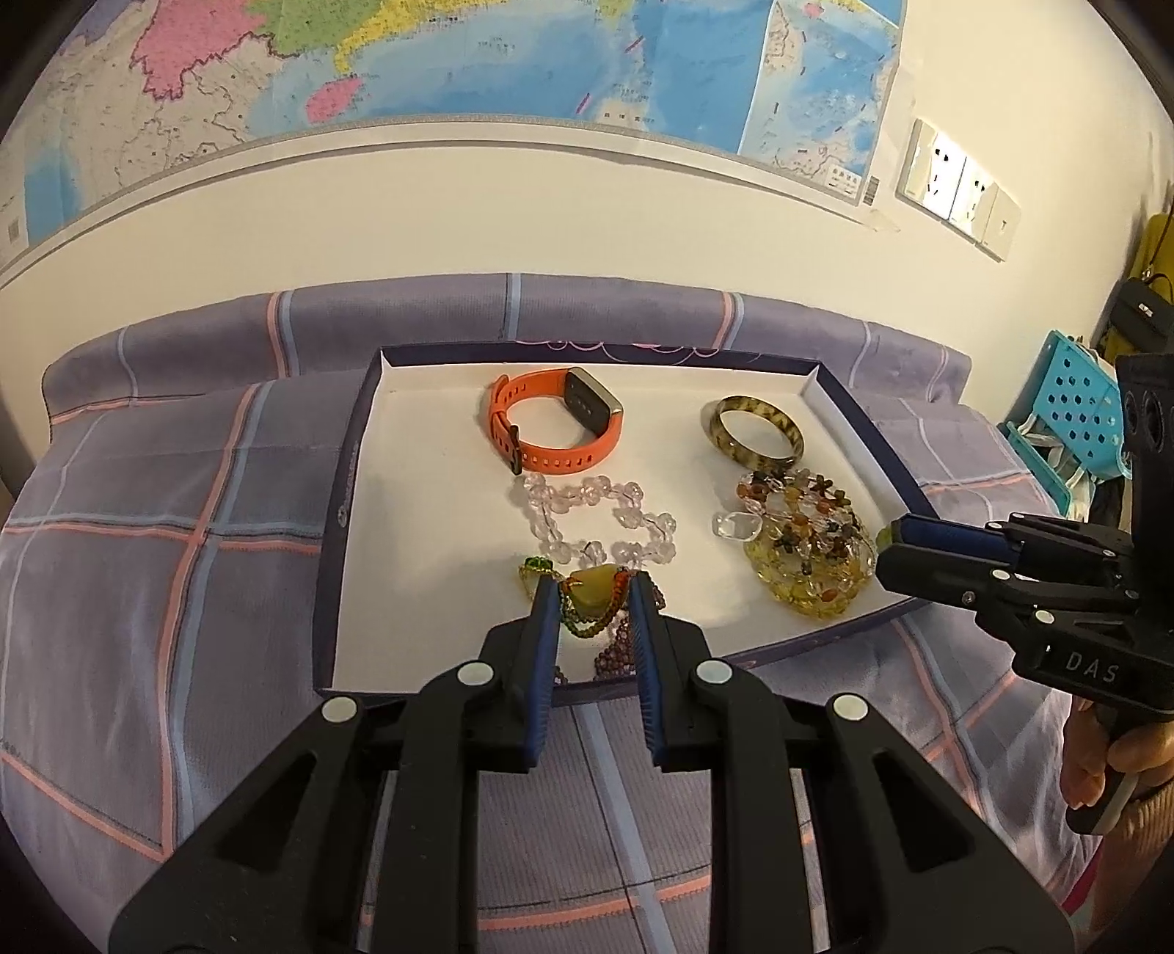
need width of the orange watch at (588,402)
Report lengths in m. 0.07 m
